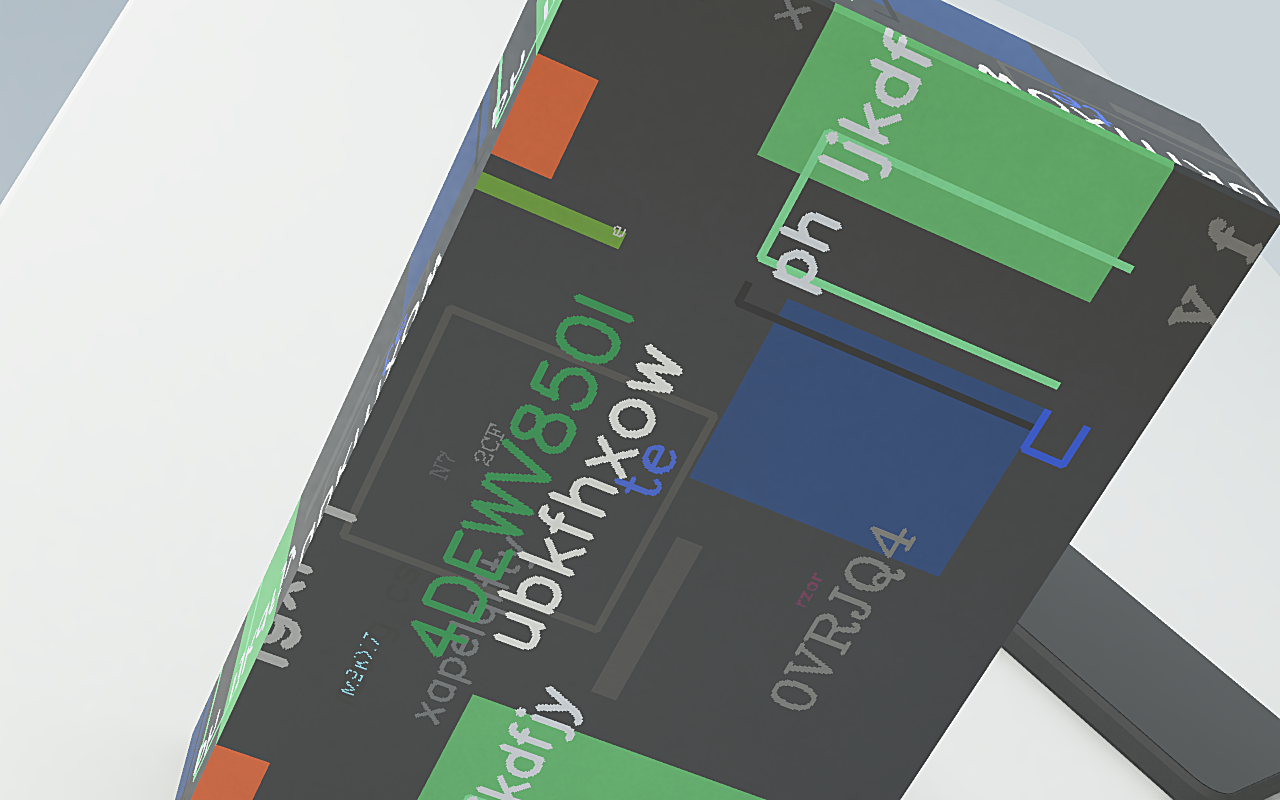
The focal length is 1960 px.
camera depth of point (756,575) (centimeters) = 28.4
range to point (1052,645) (centimeters) = 50.6
estimated depth of point (321,169) (centimeters) = 57.9
point (776,69) vs point (293,750) closest = point (776,69)
